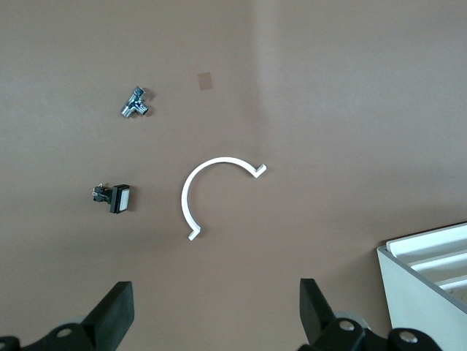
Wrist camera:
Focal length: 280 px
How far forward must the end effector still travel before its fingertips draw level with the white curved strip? 37.1 cm more.
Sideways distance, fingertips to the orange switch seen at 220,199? I can't see the orange switch here.
